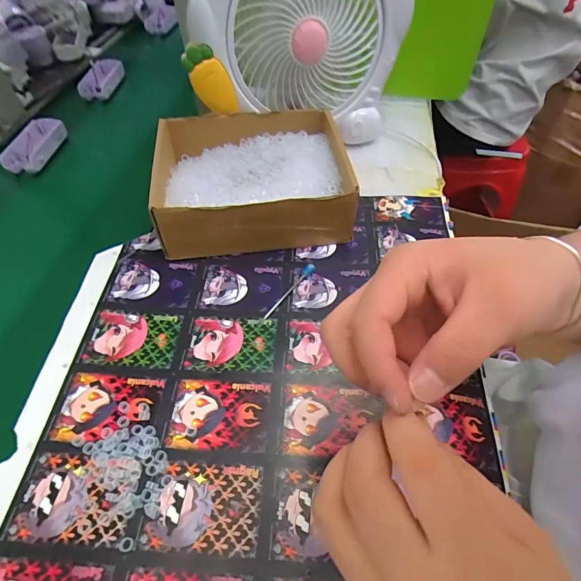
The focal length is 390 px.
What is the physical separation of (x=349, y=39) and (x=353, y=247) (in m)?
0.26

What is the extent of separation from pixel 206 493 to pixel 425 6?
707mm

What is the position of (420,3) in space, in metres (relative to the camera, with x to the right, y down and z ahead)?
(0.194, -0.427, 0.578)

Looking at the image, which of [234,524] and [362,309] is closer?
[362,309]

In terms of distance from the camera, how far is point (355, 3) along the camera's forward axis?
0.51 m

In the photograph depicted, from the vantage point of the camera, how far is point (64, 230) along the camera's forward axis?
0.68 meters

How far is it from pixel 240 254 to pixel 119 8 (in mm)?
753

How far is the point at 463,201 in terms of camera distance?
4.212 feet

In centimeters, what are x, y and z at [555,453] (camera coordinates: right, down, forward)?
(18.3, 11.2, 26.7)

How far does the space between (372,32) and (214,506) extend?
0.53m

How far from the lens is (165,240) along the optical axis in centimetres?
39.9

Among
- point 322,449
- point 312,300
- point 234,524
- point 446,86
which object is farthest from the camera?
point 446,86

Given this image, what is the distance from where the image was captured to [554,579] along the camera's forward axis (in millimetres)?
143

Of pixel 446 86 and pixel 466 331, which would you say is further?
pixel 446 86

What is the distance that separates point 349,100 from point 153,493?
490 millimetres

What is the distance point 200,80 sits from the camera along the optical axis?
0.45 metres

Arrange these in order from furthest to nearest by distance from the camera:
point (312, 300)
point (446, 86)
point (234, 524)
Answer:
point (446, 86)
point (312, 300)
point (234, 524)

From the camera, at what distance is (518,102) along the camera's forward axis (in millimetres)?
883

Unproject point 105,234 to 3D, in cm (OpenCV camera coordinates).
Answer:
(-34.1, -10.3, 71.7)

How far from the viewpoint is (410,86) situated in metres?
0.89

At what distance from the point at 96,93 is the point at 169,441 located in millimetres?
627

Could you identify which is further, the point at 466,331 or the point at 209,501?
the point at 209,501

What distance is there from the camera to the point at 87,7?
0.77 meters
